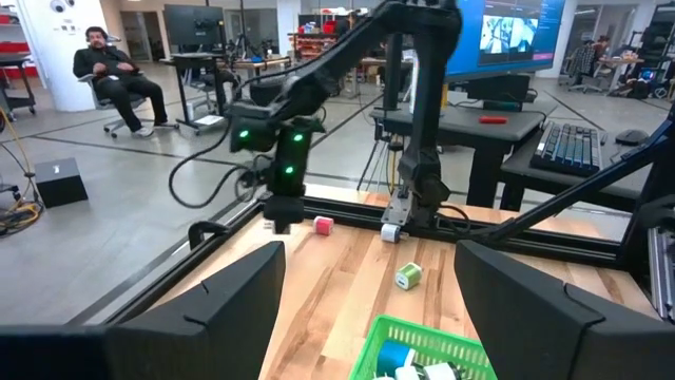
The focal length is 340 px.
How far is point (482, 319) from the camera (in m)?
0.090
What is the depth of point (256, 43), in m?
5.146
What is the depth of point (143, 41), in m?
5.428
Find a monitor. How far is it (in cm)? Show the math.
Location: (195, 22)
Edges: (166, 25), (222, 25)
Span in pixels = 222 - 166 = 56 px
Physical span: about 60.5 cm
Depth = focal length * physical span / span in pixels = 340 * 60.5 / 56 = 367.3 cm
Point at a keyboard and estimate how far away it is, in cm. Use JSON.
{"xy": [567, 148], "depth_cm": 91.0}
